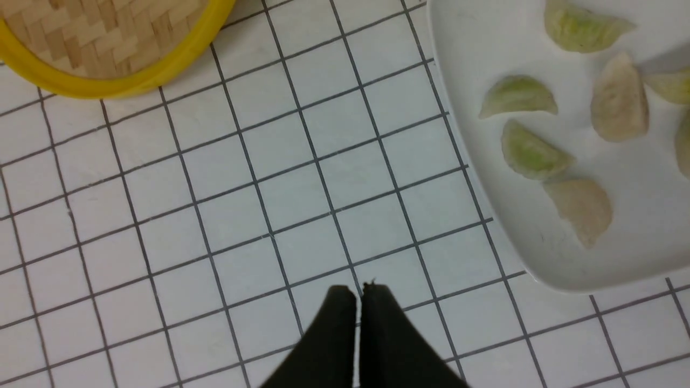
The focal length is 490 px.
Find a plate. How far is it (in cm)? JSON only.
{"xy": [492, 42], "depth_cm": 33.1}
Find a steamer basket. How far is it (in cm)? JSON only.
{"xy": [97, 49], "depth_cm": 36.6}
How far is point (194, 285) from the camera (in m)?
0.350
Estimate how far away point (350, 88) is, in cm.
34.8
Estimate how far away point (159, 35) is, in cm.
34.6
